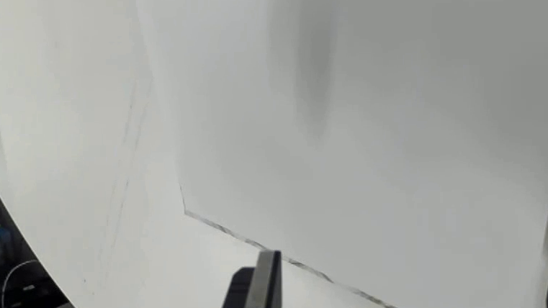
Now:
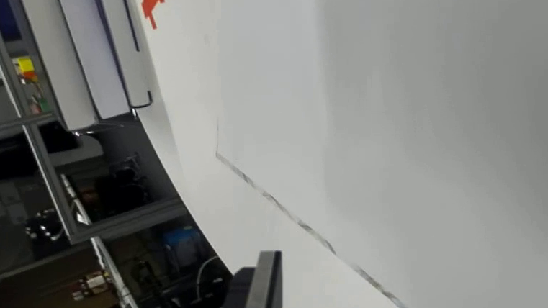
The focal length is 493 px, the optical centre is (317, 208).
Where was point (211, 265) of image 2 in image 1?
[24, 270]
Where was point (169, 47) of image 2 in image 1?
[7, 41]
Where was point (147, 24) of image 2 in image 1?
out of view
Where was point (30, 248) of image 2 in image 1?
out of view
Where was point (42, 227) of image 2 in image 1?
out of view
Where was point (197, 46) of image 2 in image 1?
[44, 48]
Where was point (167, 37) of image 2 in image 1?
[6, 30]
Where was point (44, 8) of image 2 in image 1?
out of view
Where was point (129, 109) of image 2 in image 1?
out of view
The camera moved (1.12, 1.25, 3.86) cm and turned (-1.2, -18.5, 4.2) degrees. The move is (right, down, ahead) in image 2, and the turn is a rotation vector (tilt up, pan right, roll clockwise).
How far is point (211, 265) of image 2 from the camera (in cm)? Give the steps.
Same point in image 1: (24, 270)
Lens distortion: small
Without the rotation = (24, 270) rotated by (1.2, 18.5, -4.2) degrees = (215, 266)
Disparity in x = 215 - 211 = 4 px, too small to triangulate
Depth ≈ 406.4 cm
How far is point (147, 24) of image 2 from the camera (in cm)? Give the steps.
Same point in image 1: out of view, so can't triangulate
Depth ≈ 65.0 cm
